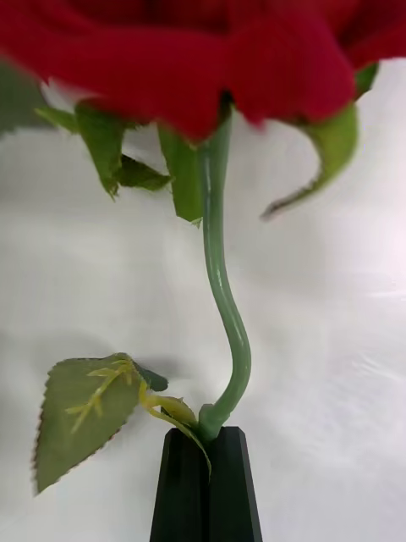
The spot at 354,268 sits 155 mm from the camera.
